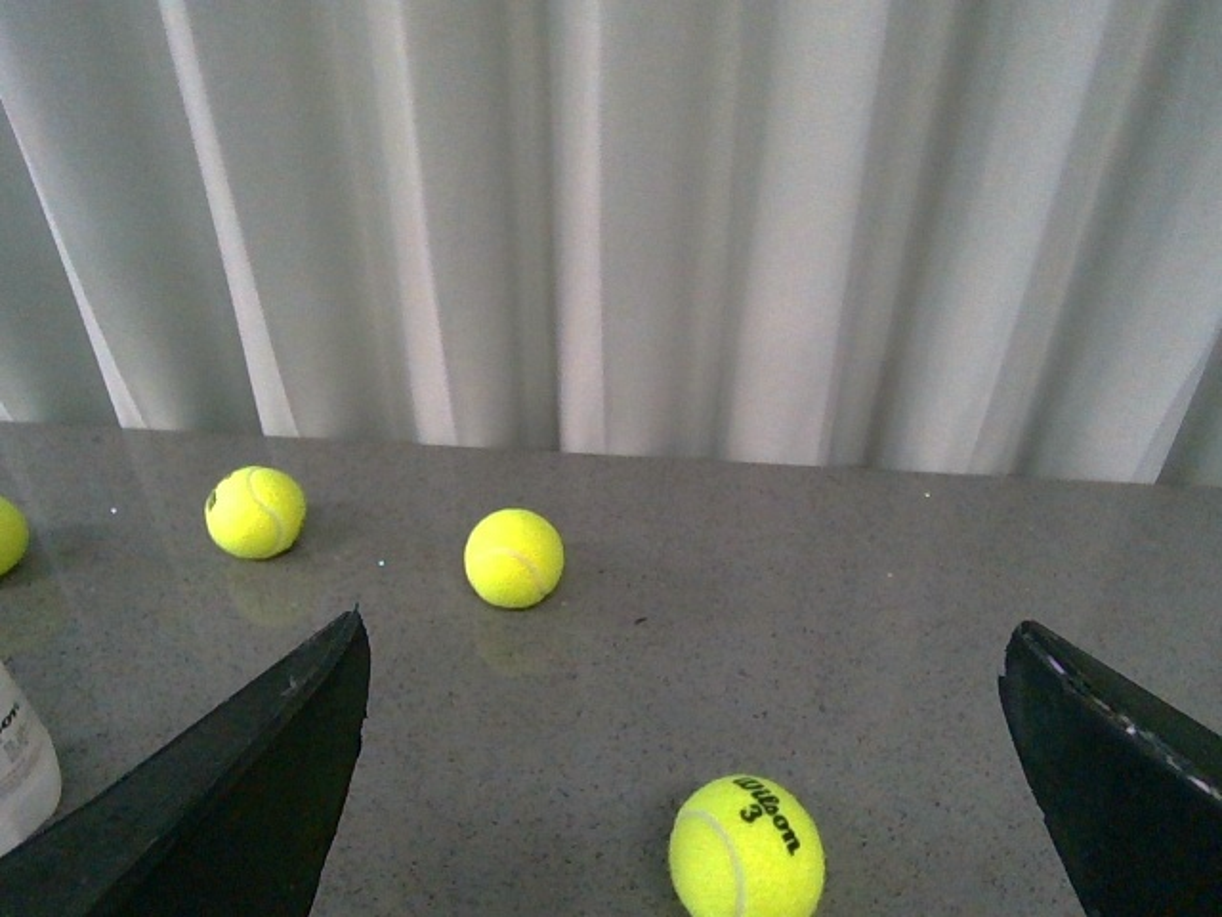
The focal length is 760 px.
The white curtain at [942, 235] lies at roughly 630 mm from the camera.
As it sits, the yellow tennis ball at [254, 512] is 62 mm tall.
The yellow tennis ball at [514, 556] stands 62 mm high.
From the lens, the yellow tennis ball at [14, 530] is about 540 mm away.
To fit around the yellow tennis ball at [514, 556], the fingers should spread 65 mm.
